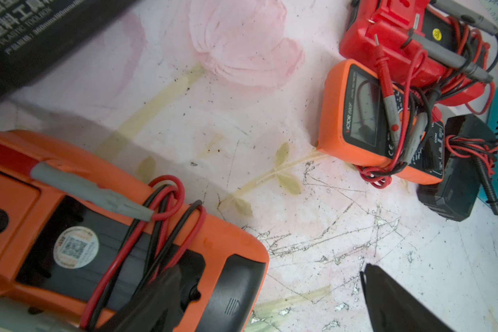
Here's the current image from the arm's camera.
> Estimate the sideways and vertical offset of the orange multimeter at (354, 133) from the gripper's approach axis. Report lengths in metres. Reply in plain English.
The in-plane displacement from the gripper axis to the orange multimeter at (354, 133) amounts to 0.070m to the right and 0.037m up.
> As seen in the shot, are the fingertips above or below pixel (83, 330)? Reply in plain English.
In the shot, the fingertips are above pixel (83, 330).
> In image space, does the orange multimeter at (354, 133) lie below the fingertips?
No.
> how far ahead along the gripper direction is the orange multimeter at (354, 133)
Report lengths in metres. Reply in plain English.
Depth-wise, along the approach, the orange multimeter at (354, 133) lies in front of the fingers by 0.099m.
